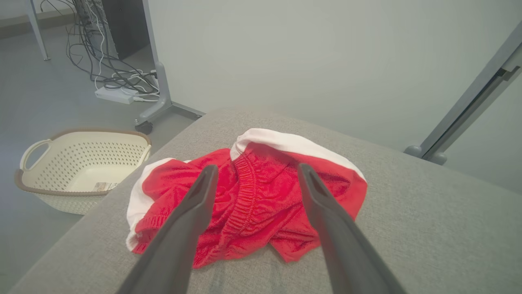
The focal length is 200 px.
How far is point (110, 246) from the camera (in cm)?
18.7
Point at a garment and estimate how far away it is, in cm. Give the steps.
Position in the image: (259, 219)
Edge pixels: (241, 135), (249, 253)
Size in pixels = √((249 − 241)² + (253 − 135)²) = 118 px
Real size ≈ 10.5 cm
Distance from the camera = focal length × real size ÷ size in pixels = 200 × 10.5 ÷ 118 = 17.8 cm
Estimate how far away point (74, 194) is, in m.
0.423
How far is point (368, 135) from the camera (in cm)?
63.1
